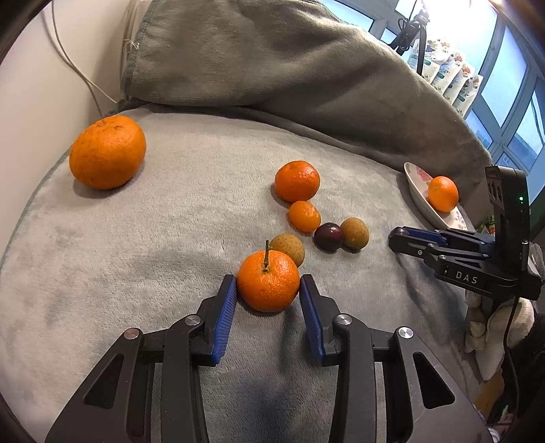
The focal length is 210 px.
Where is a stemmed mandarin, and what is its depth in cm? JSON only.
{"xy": [267, 280], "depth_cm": 10.7}
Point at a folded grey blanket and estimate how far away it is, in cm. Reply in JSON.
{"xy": [290, 64], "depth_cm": 20.9}
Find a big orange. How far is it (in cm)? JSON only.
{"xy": [107, 151], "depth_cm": 11.4}
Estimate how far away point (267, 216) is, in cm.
17.0
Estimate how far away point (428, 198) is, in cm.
30.8
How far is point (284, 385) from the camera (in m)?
0.092
